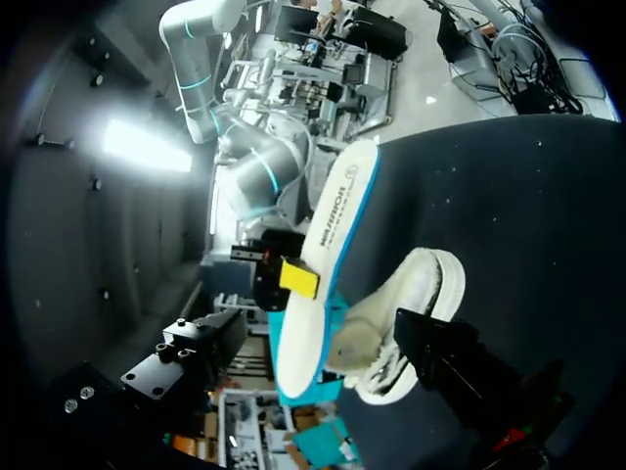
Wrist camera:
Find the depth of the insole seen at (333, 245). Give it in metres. 0.16 metres
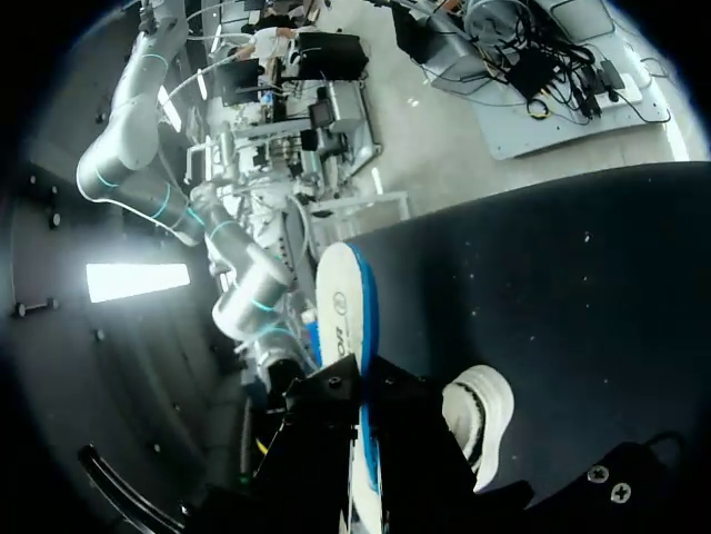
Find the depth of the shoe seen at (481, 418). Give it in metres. 0.18 metres
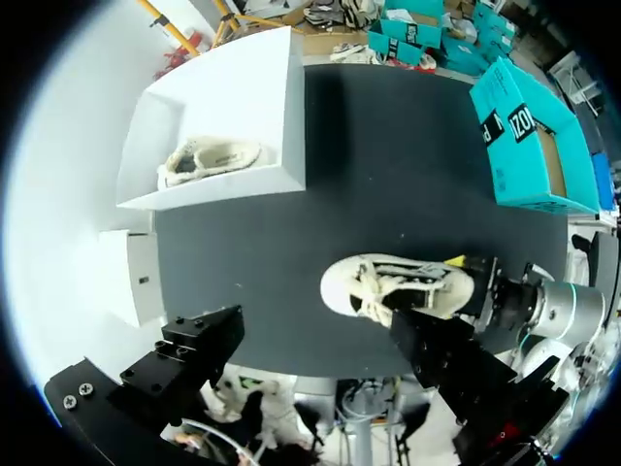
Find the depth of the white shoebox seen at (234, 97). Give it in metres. 0.36 metres
